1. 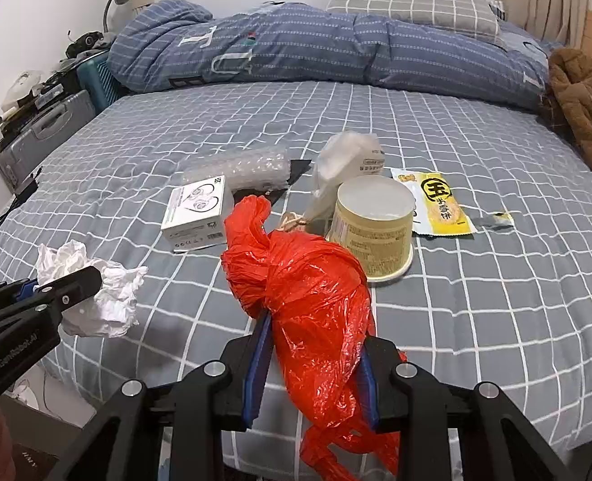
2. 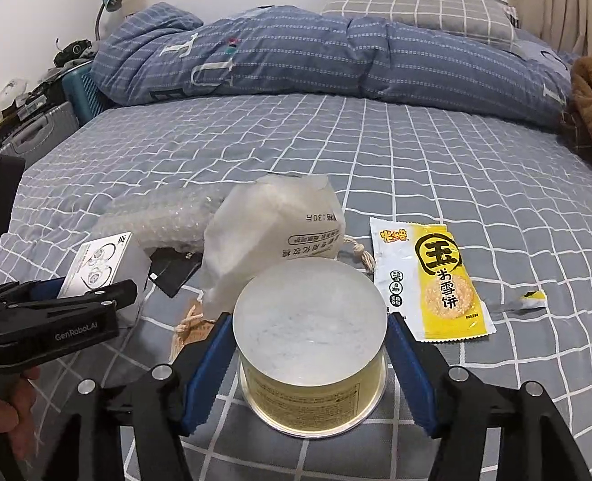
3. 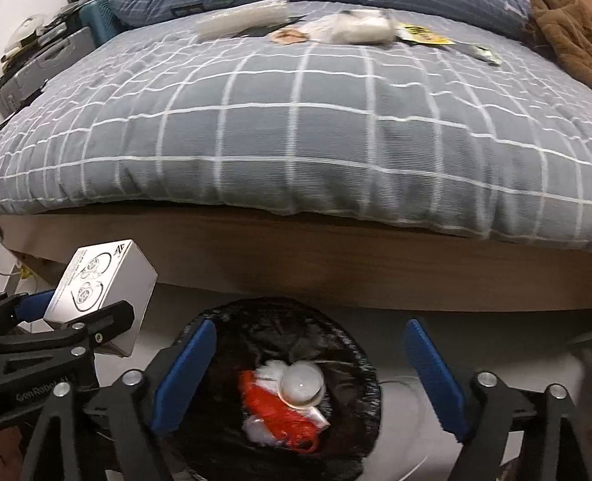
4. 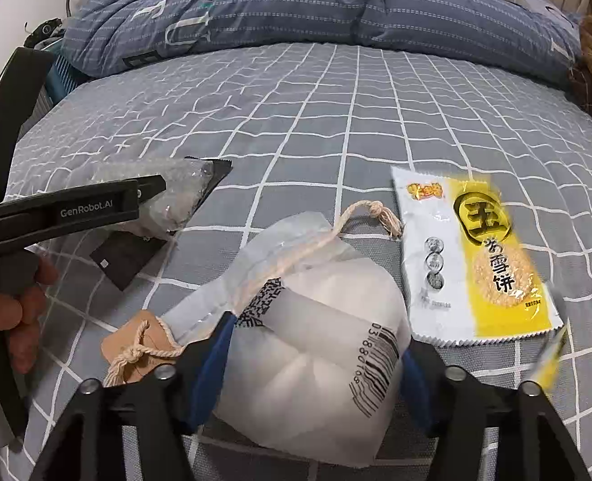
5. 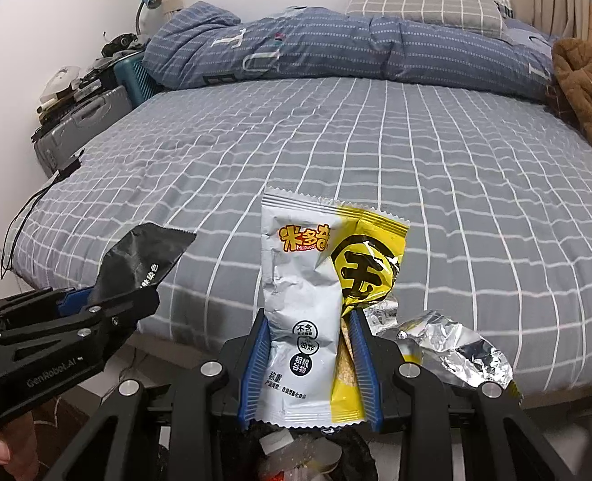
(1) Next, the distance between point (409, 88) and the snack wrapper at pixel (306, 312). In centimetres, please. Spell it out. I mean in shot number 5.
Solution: eighty-three centimetres
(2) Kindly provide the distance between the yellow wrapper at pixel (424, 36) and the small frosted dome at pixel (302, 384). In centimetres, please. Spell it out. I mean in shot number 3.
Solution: fifty-four centimetres
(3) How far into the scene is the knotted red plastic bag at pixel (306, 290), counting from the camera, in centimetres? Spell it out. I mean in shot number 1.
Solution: ten centimetres
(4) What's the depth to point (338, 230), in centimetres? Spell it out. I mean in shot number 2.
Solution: thirteen centimetres
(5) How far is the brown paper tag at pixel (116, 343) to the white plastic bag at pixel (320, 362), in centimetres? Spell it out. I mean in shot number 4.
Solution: ten centimetres
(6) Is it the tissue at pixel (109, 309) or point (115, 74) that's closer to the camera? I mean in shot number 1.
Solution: the tissue at pixel (109, 309)
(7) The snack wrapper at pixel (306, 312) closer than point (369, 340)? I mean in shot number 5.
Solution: no
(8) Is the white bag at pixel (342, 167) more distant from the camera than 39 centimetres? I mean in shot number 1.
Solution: no
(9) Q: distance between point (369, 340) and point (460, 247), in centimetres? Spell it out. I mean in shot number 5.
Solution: twenty centimetres
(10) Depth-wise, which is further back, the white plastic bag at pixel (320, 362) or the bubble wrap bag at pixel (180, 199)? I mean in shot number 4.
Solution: the bubble wrap bag
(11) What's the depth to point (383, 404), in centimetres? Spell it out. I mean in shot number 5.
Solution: six centimetres
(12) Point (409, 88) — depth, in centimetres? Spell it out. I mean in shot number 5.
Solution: sixty-nine centimetres
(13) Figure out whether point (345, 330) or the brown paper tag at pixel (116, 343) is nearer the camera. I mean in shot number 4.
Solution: point (345, 330)
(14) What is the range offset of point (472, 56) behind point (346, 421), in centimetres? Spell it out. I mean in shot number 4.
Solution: thirty-seven centimetres
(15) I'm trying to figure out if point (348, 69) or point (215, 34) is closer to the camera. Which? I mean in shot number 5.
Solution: point (348, 69)
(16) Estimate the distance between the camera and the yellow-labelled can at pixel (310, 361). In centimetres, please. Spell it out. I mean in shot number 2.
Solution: nine centimetres
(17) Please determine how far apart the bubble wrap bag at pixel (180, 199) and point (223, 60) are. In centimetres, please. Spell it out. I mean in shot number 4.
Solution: forty-eight centimetres
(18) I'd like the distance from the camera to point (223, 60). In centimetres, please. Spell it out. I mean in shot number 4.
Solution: forty-eight centimetres
